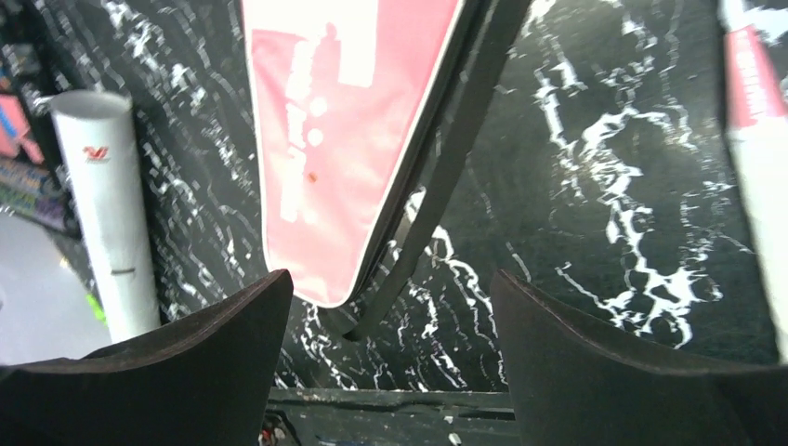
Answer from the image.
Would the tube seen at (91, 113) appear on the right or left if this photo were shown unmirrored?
left
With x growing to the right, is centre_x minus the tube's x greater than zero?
yes
